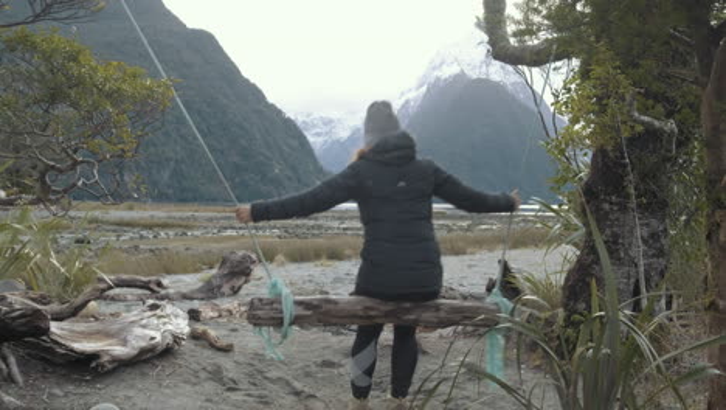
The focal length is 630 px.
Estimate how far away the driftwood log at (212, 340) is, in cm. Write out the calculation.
Endpoints: (191, 328), (234, 348)
Physical size ≈ 40.8 cm
Size in pixels = √((234 − 191)² + (348 − 328)²) = 47 px
Distance = focal length × physical size / size in pixels = 630 × 40.8 / 47 = 546.9 cm
